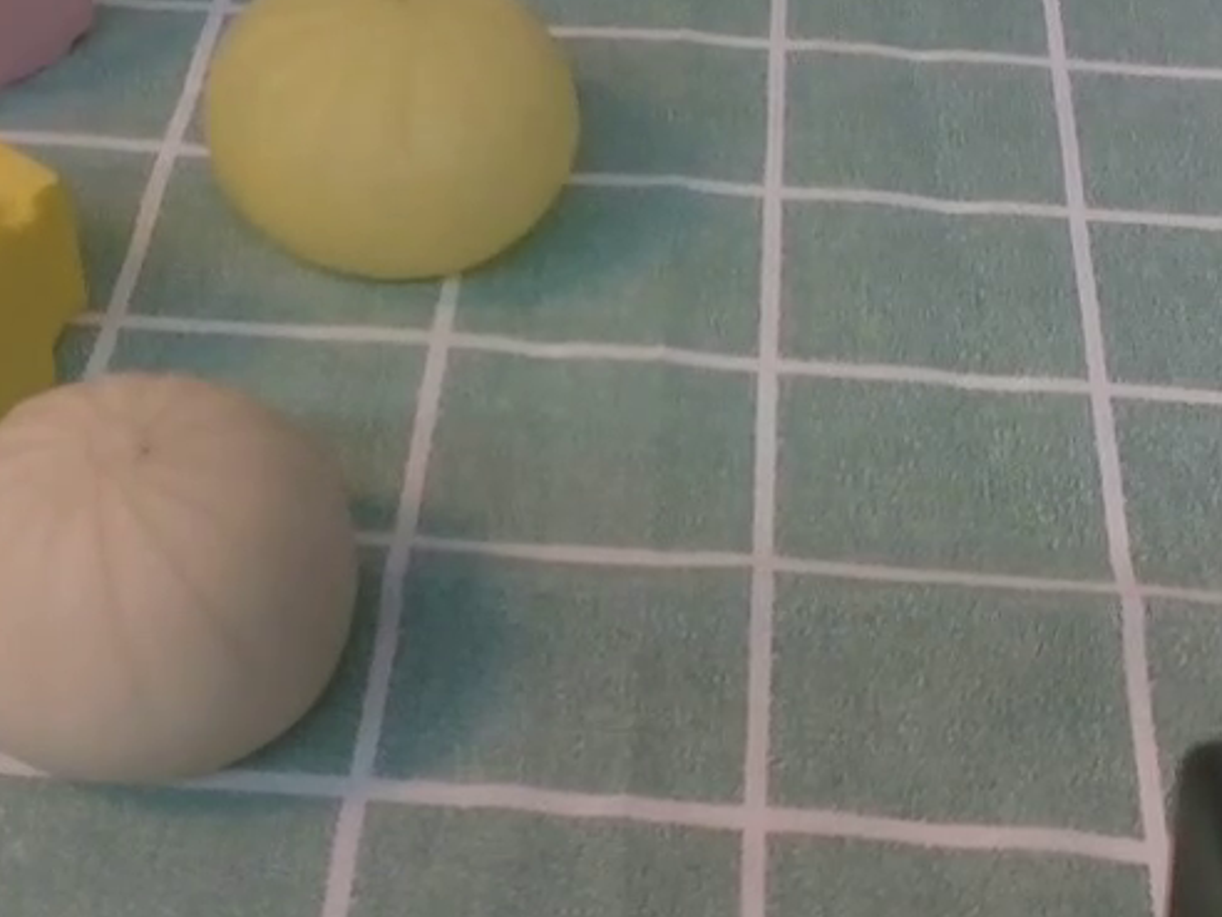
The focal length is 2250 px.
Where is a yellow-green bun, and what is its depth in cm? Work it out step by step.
Position in the image: (386, 78)
Edges: (204, 116), (577, 116)
Apparent size = 577 - 204 = 373 px
Real size ≈ 5.5 cm
Depth = focal length × real size / apparent size = 2250 × 5.5 / 373 = 33.2 cm
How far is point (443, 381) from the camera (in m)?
0.330
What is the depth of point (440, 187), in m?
0.326
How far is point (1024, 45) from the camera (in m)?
0.389
